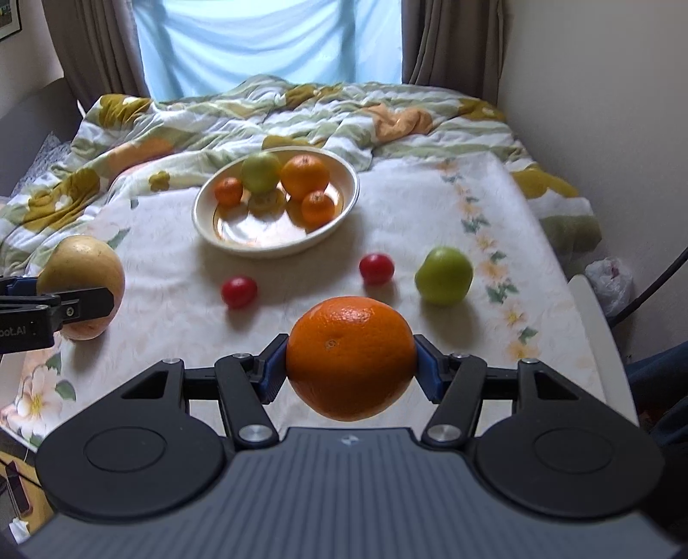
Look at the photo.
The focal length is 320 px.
In camera coordinates, the cream bowl near x=275, y=249 has a depth of 11.2 in.
Comparing the bed near x=430, y=207 and the rumpled floral quilt near x=215, y=116, the more distant object is the rumpled floral quilt.
The segment joining pixel x=468, y=91 and pixel x=431, y=166 has a length of 44.1 in.
Measured from the camera, the green apple near x=444, y=275 is 10.0 in away.
Pixel x=252, y=425 sits 2.4 in from the camera.
The range from the camera to pixel x=500, y=340 is 10.0 in.
